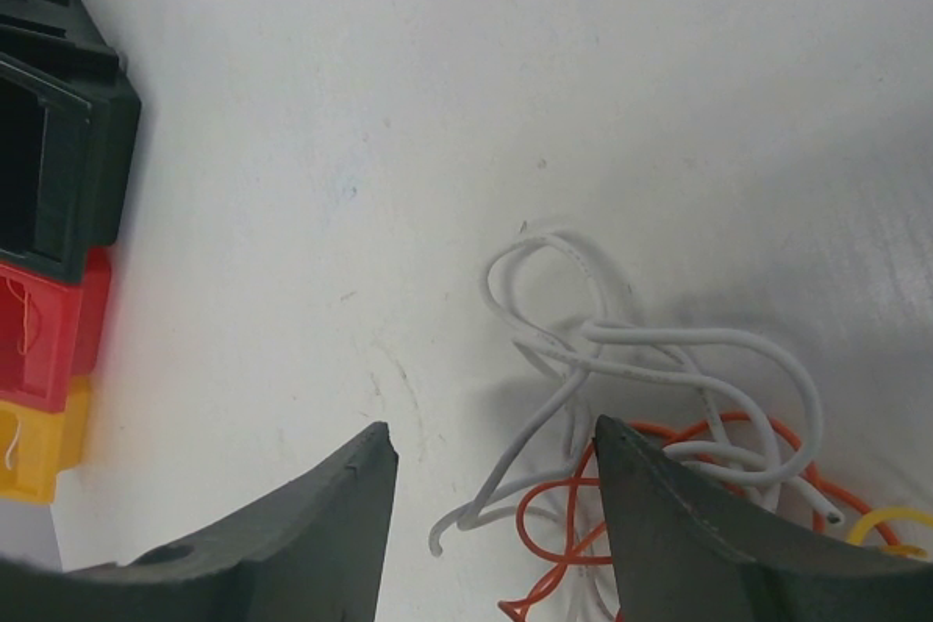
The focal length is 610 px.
Is a left pan the correct fix for the yellow bin at (39,441) being off-centre?
yes
Which side of the image has the red bin at (50,319) in it, right or left?
left
